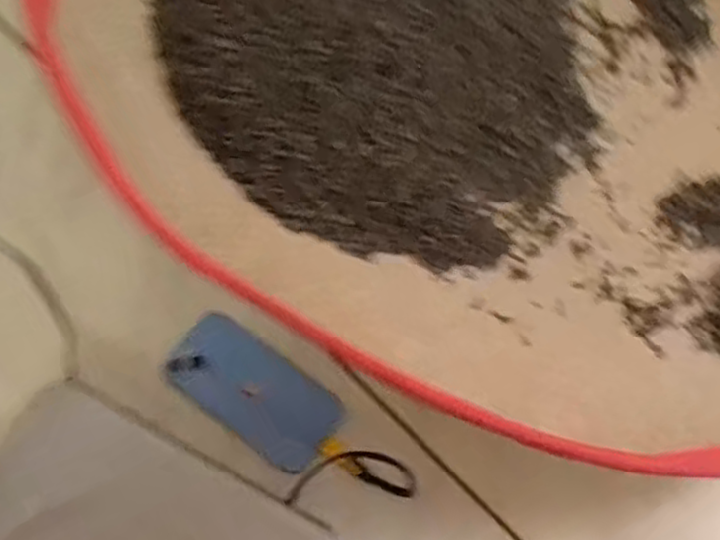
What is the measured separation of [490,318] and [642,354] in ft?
0.42

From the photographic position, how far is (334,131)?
2.113 ft

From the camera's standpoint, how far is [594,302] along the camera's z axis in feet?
2.13

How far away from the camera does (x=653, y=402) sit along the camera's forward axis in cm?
58.7

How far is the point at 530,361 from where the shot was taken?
23.90 inches

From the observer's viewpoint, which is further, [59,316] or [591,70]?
[591,70]

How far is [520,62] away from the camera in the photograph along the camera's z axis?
0.73 m

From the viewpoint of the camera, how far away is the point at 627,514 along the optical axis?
590 mm

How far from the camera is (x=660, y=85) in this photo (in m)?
0.75

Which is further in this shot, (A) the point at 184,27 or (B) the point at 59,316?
(A) the point at 184,27

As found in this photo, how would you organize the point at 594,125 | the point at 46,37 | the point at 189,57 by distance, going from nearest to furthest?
the point at 46,37
the point at 189,57
the point at 594,125

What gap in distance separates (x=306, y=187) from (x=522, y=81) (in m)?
0.25

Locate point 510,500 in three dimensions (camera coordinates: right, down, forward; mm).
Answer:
(121, 185, 599)

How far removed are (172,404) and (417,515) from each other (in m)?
0.22

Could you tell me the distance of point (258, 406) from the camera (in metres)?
0.60

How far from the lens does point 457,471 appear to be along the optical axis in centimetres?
60.5

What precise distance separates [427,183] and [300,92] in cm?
13.8

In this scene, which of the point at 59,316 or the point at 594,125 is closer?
the point at 59,316

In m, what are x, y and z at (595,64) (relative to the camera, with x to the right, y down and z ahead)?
(0.239, -0.209, 0.757)

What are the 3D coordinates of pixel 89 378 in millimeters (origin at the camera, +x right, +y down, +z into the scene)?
(-215, 86, 595)

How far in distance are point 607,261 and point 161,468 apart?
0.42 metres

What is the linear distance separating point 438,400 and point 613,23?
0.51 m

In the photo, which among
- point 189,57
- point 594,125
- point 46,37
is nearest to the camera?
point 46,37
